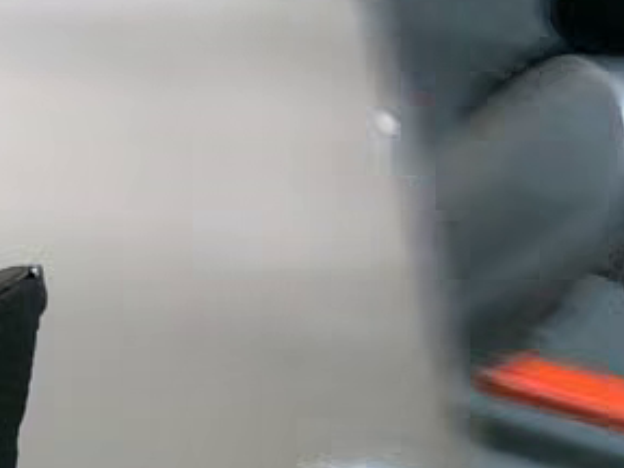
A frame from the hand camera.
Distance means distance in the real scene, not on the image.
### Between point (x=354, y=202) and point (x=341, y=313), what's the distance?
25 millimetres

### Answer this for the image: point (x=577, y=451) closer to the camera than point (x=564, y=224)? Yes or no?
no

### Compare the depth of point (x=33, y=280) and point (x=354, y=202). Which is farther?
point (x=354, y=202)

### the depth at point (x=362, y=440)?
140 millimetres

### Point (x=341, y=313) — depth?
153 millimetres

